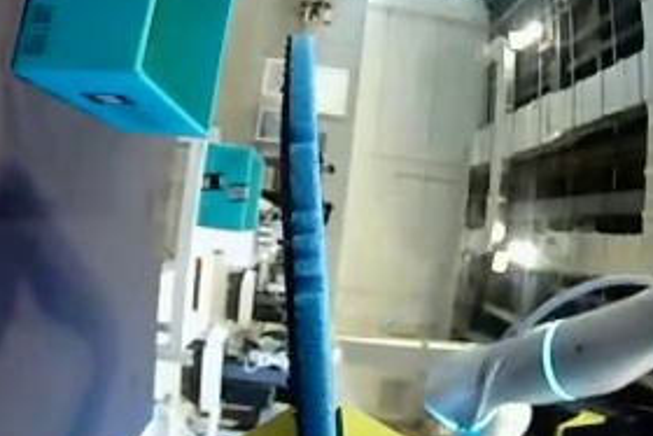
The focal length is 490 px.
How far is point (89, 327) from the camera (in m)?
0.673
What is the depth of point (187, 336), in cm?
164.5
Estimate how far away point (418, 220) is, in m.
7.447
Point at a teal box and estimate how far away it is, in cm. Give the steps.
Position in the image: (234, 166)
Edge pixels: (226, 230), (238, 145)
Size in pixels = sqrt((238 - 226)**2 + (230 - 145)**2) = 86 px
Physical size ~ 28.8 cm
Depth = focal length * physical size / size in pixels = 490 * 28.8 / 86 = 164.1 cm
